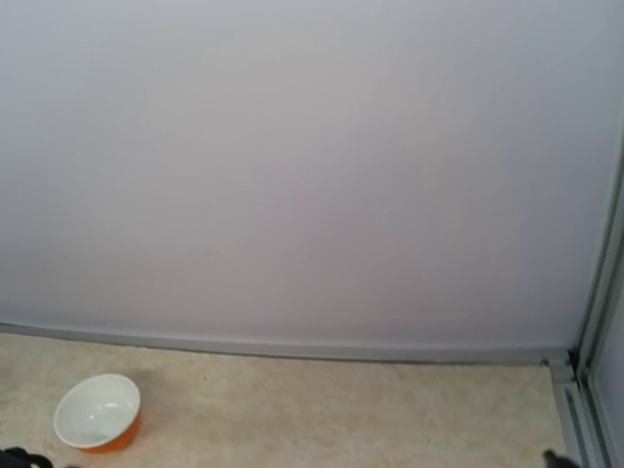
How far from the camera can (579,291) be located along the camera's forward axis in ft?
1.981

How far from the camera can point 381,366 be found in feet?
2.191

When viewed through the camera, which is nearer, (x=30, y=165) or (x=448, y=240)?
(x=448, y=240)

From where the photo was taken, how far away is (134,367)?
0.719 metres

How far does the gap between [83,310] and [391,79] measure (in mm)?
622

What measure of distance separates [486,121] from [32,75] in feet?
1.810

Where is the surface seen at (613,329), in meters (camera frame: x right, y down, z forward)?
(0.400, 0.123, 0.581)

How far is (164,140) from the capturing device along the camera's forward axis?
1.943ft

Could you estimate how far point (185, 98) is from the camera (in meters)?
0.557

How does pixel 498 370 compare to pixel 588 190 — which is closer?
pixel 588 190

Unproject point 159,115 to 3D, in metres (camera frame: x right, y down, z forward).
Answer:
(-0.177, -0.142, 0.574)

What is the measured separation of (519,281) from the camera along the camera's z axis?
0.613 metres

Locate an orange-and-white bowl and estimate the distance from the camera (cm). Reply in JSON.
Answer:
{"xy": [98, 412], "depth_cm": 61.9}

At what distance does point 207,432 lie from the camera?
607 mm

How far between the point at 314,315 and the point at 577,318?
1.211 ft

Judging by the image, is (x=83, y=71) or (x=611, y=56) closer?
(x=611, y=56)

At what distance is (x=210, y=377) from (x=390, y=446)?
273 millimetres

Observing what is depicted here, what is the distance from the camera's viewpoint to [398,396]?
0.621m
